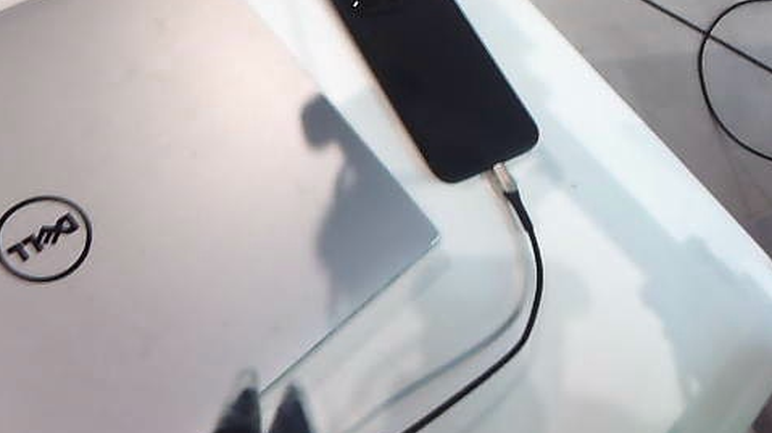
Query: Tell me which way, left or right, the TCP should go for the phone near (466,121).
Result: Right.
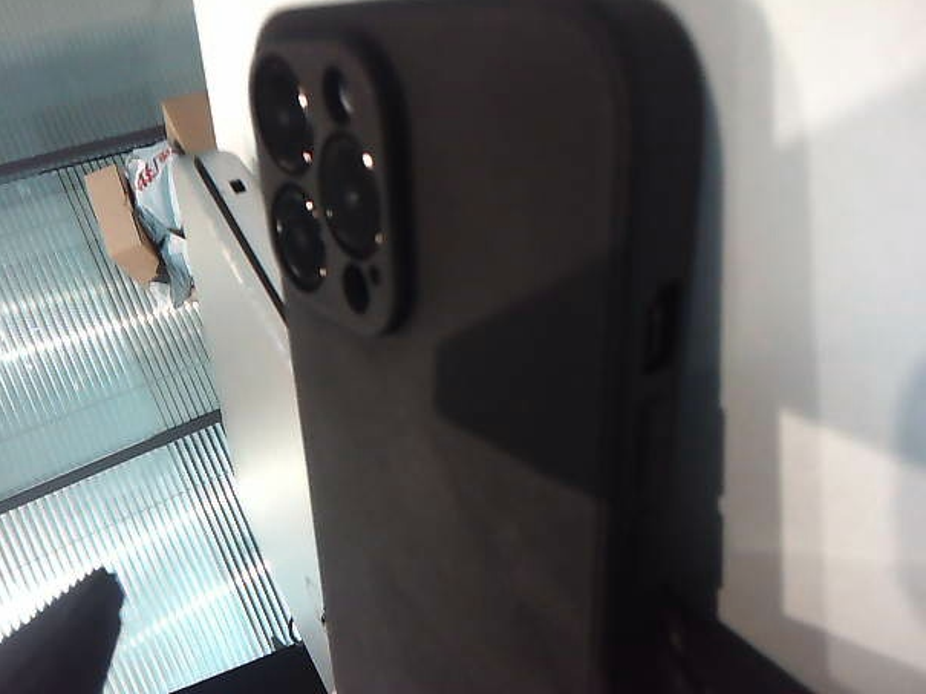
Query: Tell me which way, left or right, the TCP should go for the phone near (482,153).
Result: Right.
